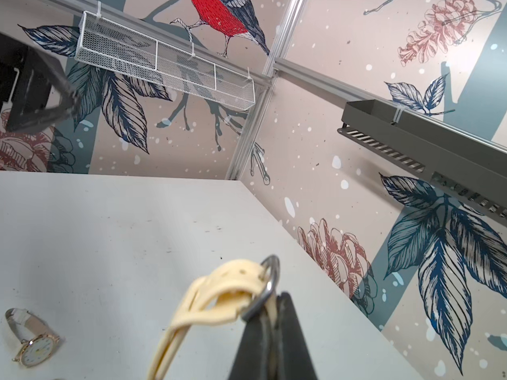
[request] How far from the camera would you say the cream watch at (37, 345) is?
[reply] About 30.8cm.
